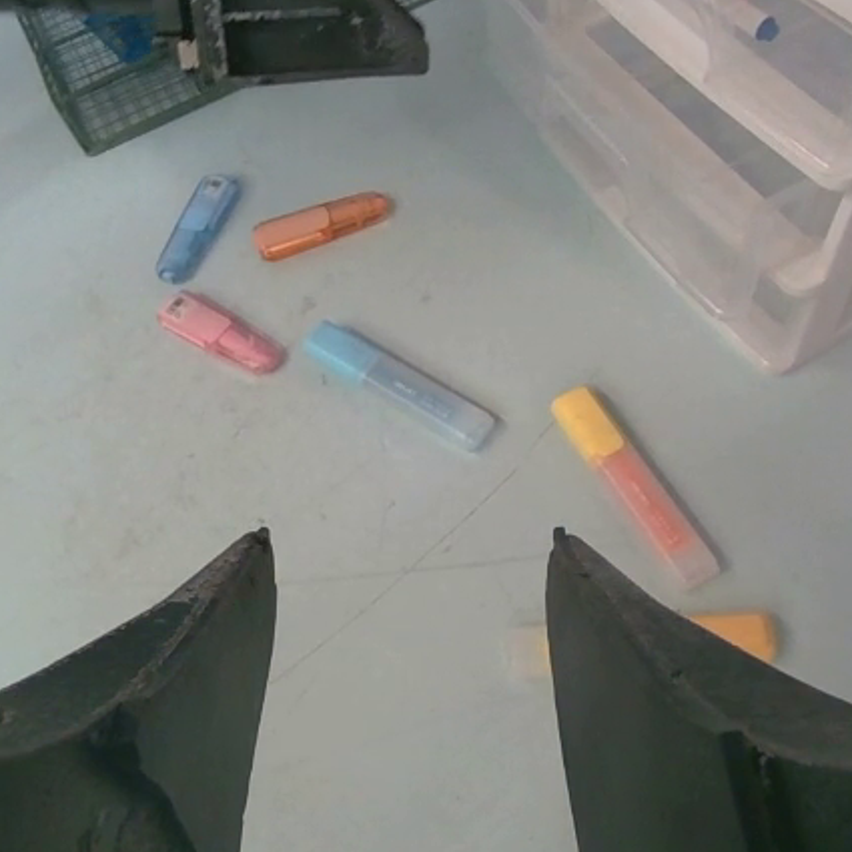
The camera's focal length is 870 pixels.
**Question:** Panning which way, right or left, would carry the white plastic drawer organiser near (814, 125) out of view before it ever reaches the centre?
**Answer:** left

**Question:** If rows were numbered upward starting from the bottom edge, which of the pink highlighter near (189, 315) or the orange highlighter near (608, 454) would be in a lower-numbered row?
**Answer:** the orange highlighter

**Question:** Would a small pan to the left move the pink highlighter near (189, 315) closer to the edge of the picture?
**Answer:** no

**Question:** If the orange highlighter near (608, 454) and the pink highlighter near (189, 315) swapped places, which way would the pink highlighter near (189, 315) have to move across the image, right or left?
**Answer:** right

